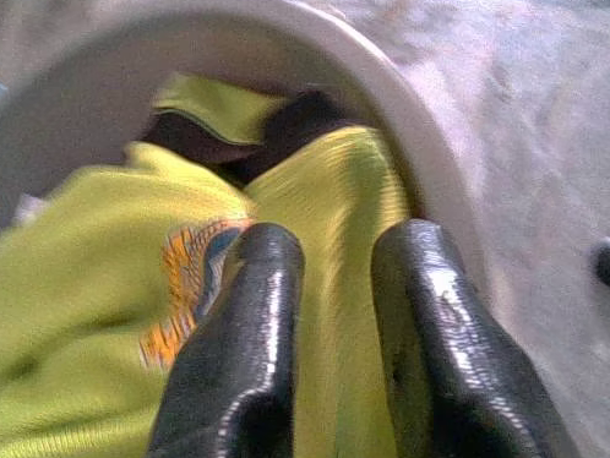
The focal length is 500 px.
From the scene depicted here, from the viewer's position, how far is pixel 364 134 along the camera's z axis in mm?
153

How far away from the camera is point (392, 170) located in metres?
0.152

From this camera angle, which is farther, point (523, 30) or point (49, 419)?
point (523, 30)

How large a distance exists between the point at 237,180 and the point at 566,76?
0.707 metres

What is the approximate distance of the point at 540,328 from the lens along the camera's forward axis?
654mm

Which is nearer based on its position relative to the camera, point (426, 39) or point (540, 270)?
point (540, 270)

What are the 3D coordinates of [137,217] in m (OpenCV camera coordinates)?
(-0.058, -0.004, 0.173)

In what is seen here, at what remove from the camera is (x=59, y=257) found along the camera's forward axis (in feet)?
0.612

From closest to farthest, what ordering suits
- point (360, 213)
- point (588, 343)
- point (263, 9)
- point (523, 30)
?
point (360, 213) → point (263, 9) → point (588, 343) → point (523, 30)

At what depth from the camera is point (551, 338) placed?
2.117 feet

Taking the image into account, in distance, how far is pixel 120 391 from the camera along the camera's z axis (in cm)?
14.8

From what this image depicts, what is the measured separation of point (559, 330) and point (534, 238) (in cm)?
12.8

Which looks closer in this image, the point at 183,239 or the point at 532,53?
the point at 183,239

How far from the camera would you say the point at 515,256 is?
2.277 feet

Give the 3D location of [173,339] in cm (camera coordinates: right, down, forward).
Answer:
(-3.9, 3.3, 14.6)

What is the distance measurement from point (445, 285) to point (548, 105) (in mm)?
777

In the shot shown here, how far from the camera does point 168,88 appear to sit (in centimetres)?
28.3

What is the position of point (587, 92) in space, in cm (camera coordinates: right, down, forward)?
(41.3, -20.0, 72.5)

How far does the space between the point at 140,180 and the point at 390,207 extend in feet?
0.305

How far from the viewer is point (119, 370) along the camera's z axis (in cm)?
15.1

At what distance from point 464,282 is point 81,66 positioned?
10.65 inches

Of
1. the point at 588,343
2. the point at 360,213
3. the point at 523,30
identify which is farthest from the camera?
the point at 523,30

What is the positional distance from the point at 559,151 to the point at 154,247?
27.52 inches
